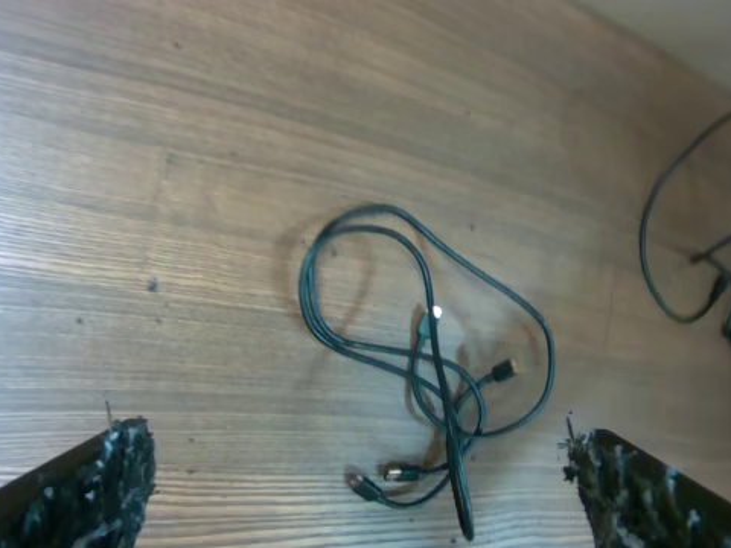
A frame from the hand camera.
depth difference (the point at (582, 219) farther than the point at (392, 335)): 4.2 inches
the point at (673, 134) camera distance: 24.1 inches
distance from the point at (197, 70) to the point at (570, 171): 15.2 inches
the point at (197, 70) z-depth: 14.5 inches
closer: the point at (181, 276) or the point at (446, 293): the point at (181, 276)
